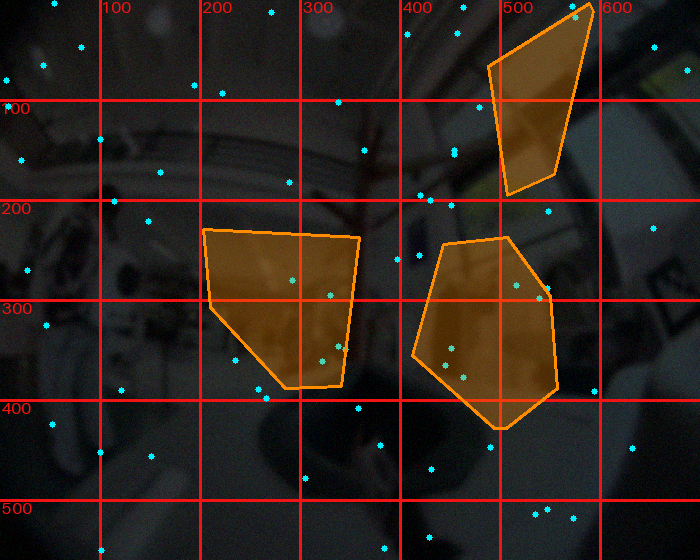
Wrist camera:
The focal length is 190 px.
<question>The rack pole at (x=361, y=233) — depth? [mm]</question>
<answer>Approx. 289 millimeters</answer>
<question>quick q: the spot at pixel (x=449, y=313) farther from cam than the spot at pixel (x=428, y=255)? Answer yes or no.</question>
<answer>No</answer>
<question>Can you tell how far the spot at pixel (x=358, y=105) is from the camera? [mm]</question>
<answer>Approx. 2727 millimeters</answer>
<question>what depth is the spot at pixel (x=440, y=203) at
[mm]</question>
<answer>Approx. 1503 millimeters</answer>
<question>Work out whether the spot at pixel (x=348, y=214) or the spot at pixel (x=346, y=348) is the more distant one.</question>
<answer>The spot at pixel (x=348, y=214)</answer>
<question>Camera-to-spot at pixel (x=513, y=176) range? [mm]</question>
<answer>Approx. 1092 millimeters</answer>
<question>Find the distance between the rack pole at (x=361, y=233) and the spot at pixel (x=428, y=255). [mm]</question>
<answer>Approx. 1395 millimeters</answer>
